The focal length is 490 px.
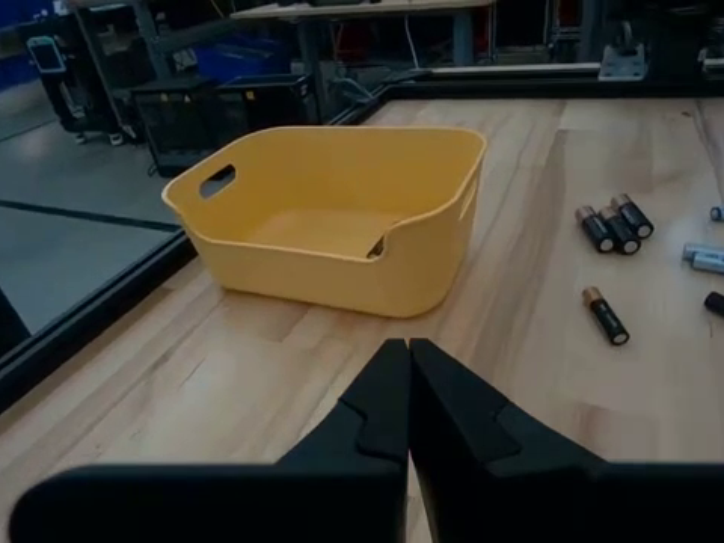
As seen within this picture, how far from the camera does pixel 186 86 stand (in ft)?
8.103

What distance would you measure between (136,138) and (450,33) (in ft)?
7.043

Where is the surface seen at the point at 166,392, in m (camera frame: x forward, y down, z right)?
(0.280, 0.070, -0.113)

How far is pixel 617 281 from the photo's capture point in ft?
1.022

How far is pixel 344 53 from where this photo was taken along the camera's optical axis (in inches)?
135.05

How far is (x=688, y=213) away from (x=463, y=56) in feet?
8.208

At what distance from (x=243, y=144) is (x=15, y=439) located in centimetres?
25.2

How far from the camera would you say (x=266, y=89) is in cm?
233.5

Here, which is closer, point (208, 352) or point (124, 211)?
point (208, 352)

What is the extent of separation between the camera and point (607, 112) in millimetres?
572

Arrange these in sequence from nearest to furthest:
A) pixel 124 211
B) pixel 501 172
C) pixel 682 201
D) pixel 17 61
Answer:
pixel 682 201 < pixel 501 172 < pixel 124 211 < pixel 17 61

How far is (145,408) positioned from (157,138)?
8.938ft

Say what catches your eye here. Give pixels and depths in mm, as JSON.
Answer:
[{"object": "loose batteries", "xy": [616, 227], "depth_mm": 344}]

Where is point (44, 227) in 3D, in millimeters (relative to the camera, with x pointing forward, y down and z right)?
(2353, -216, -1545)

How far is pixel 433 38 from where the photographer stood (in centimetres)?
275.5

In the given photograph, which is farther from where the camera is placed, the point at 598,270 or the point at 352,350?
the point at 598,270

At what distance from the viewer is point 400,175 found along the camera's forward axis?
1.260 ft

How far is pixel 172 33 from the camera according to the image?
3.111 metres
